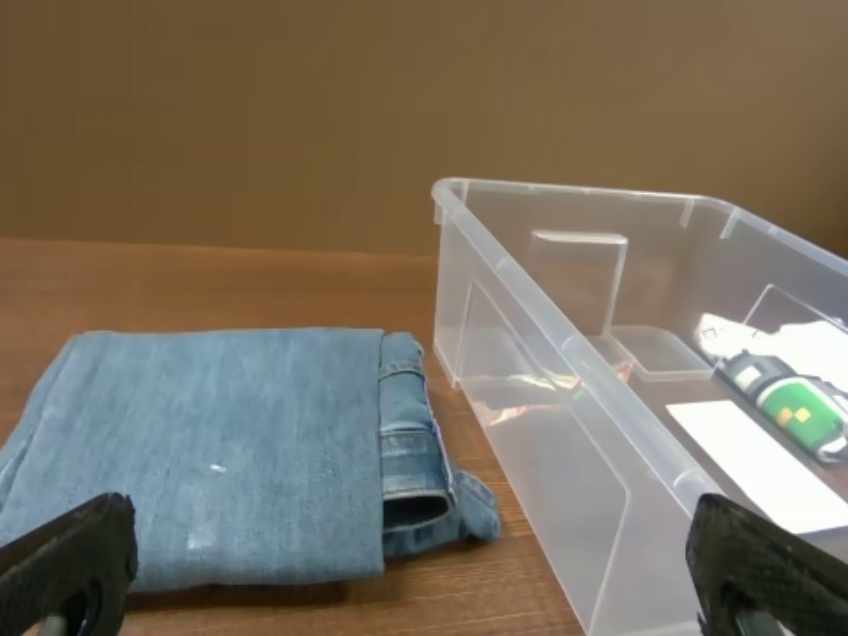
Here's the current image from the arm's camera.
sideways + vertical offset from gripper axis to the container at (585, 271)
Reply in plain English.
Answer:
You'd move 144 millimetres right and 107 millimetres down.
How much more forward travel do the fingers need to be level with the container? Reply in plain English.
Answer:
It's 390 millimetres.
